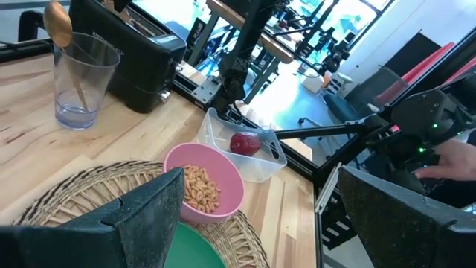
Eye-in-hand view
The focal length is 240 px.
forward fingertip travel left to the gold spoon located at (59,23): 22.8 cm
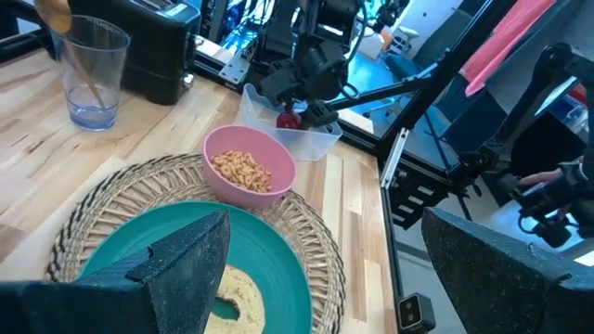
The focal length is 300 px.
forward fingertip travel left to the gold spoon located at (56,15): 27.5 cm
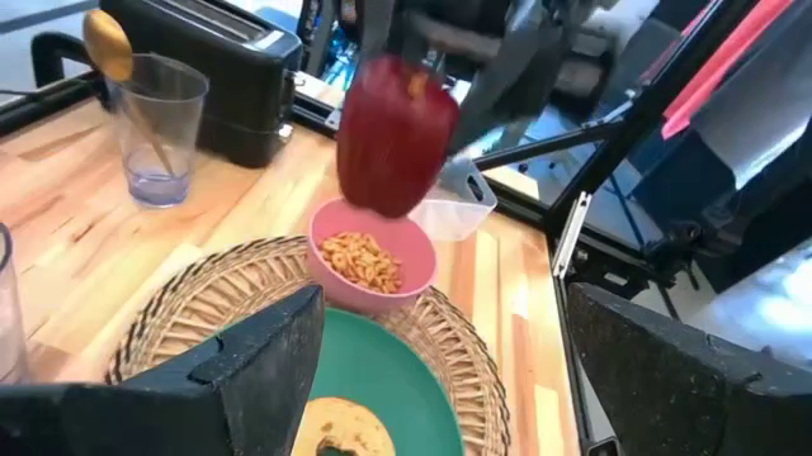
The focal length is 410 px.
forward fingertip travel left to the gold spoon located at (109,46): 26.2 cm
